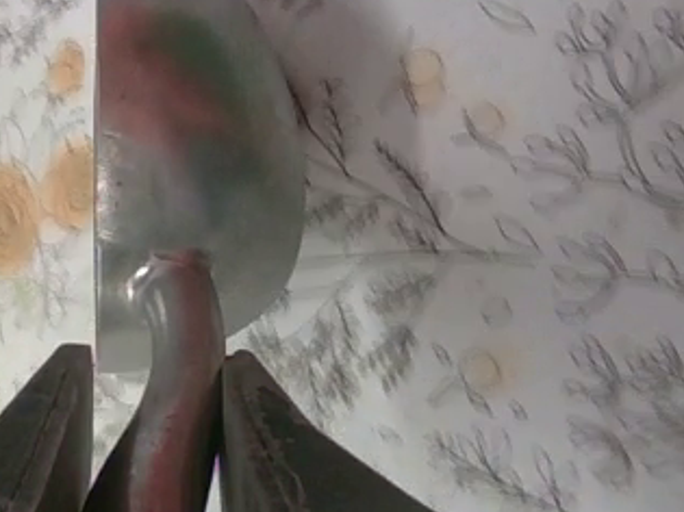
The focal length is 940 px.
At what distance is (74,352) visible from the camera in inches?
5.44

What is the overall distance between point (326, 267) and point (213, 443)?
11.3 centimetres

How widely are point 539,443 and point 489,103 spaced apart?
7.4 centimetres

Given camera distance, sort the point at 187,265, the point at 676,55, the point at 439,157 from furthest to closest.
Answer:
the point at 439,157 → the point at 676,55 → the point at 187,265

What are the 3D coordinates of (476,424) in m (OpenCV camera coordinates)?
(0.028, 0.037, 0.215)

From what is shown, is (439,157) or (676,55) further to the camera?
(439,157)

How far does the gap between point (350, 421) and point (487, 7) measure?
0.101 meters

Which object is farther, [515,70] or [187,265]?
[515,70]

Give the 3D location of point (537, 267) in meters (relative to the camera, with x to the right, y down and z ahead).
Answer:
(0.040, 0.002, 0.208)

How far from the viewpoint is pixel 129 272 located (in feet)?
0.517

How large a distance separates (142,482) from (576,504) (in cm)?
11.6

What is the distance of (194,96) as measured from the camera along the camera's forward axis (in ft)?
0.549

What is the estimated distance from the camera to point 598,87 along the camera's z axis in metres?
0.202

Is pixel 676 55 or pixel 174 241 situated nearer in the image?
pixel 174 241

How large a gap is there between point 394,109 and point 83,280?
4.53 inches

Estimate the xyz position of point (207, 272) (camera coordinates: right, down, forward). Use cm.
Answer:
(-2.4, 0.3, 16.2)

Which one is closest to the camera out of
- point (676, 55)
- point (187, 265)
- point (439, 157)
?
point (187, 265)

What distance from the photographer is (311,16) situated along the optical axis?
0.239m

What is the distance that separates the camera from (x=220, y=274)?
16.8 cm

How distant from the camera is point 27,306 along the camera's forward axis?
0.298 meters

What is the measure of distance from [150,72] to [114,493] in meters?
0.080

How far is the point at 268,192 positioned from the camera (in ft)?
0.580

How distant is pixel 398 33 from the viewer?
22.6 centimetres
